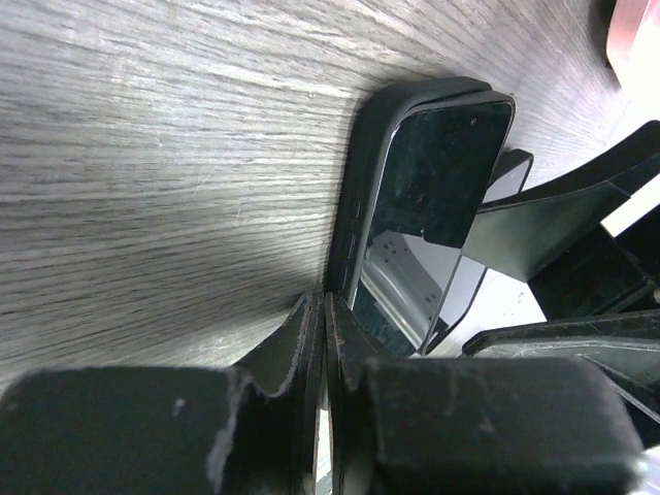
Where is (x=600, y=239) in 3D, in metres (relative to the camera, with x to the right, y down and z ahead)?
(0.135, -0.005, 0.200)

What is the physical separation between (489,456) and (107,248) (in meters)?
0.077

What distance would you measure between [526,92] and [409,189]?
136mm

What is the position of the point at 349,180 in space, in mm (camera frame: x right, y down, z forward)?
(6, -22, 127)

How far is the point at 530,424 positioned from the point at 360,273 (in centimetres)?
11.4

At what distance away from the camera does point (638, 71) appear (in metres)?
0.312

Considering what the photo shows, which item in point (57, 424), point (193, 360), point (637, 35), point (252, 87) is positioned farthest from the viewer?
point (637, 35)

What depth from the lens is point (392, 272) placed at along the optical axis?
0.532ft

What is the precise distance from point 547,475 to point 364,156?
0.101 meters

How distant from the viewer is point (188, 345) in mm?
112

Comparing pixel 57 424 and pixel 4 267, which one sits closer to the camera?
pixel 57 424

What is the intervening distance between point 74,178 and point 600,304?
21.6 centimetres

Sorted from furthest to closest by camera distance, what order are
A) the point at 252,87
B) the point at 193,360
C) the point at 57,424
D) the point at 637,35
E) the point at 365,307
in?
1. the point at 637,35
2. the point at 365,307
3. the point at 193,360
4. the point at 252,87
5. the point at 57,424

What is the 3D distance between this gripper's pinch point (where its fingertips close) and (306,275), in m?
0.013

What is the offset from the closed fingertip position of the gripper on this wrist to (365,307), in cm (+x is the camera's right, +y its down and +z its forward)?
(1.7, 0.5, 1.1)

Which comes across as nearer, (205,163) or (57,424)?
(57,424)

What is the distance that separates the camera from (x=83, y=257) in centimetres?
7.7

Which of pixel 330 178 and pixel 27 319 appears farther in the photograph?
pixel 330 178

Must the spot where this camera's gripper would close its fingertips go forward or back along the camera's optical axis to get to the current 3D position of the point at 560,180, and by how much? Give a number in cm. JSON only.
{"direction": "forward", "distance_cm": 5.1}

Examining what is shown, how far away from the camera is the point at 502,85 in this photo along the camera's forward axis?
191 mm

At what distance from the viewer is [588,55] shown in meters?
0.282

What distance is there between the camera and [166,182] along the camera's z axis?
0.272 ft

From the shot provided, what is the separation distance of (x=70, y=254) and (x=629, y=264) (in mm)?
218

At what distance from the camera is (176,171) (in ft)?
0.274

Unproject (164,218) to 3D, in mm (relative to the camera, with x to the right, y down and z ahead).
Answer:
(-36, -7, 87)

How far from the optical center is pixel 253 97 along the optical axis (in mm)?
89

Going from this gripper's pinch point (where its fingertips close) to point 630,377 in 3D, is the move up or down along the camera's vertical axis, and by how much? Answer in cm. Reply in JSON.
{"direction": "down", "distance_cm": 3.0}
